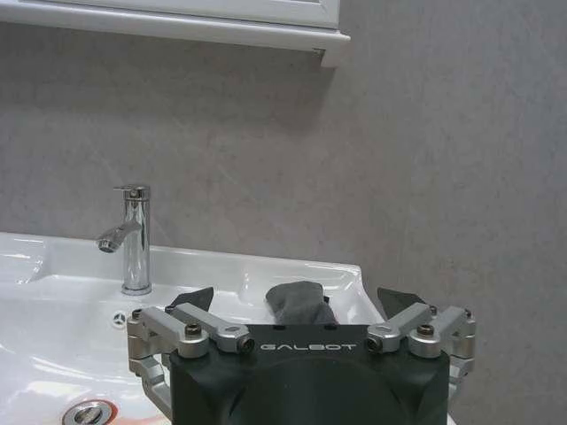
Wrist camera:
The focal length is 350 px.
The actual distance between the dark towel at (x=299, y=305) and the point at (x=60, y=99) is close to 56.0 centimeters.
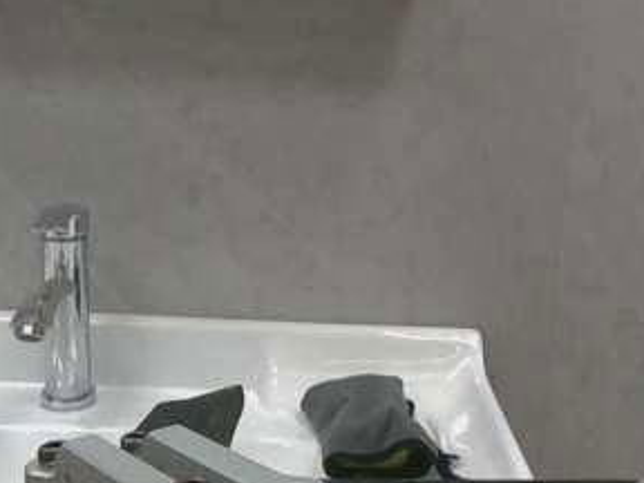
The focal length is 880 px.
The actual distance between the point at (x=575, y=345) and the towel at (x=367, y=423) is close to 29.5 centimeters.
